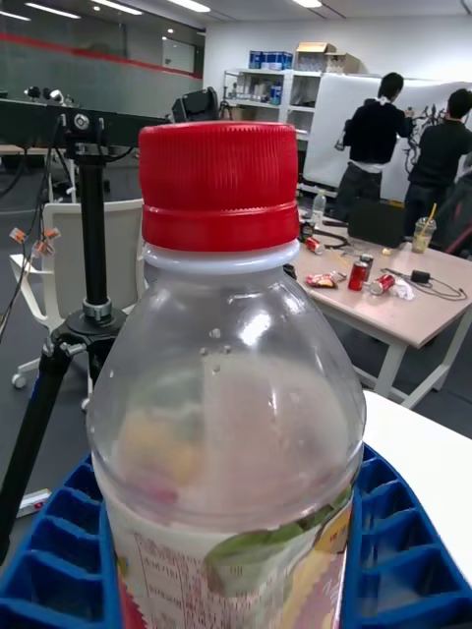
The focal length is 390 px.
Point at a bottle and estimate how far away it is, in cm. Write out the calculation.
Position in the image: (319, 206)
Opposite edges: (315, 224), (322, 189)
Size in the image = √((322 − 315)² + (224 − 189)²) = 36 px
True size ≈ 18.8 cm
Distance from the camera = focal length × true size / size in the image = 390 × 18.8 / 36 = 203.7 cm
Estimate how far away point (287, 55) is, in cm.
621.5
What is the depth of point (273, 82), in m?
6.483
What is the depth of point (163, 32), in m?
6.696
